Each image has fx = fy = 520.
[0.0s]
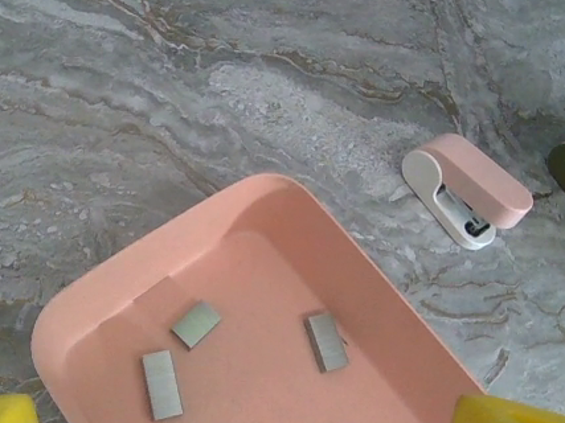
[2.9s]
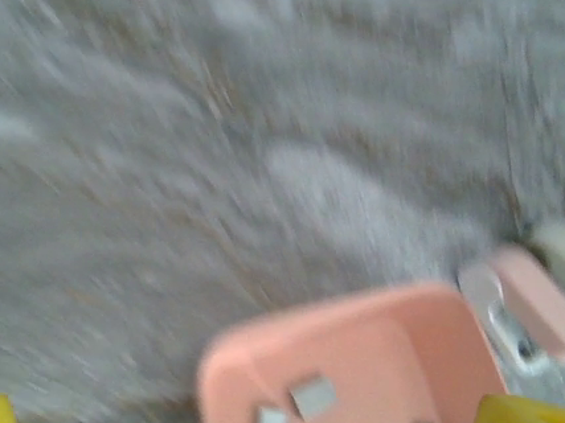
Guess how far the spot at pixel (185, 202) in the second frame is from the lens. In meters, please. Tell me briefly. Depth: 0.258 m.
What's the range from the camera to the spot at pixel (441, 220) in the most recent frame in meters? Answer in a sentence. I'd estimate 0.311 m.
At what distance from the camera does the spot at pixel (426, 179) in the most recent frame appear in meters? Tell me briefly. Close to 0.320 m.
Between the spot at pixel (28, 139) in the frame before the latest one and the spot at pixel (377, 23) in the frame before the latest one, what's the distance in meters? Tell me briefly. Around 0.247 m.
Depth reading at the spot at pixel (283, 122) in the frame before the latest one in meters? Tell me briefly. Roughly 0.303 m from the viewpoint.
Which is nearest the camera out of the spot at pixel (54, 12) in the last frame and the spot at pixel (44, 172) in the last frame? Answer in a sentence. It's the spot at pixel (44, 172) in the last frame.
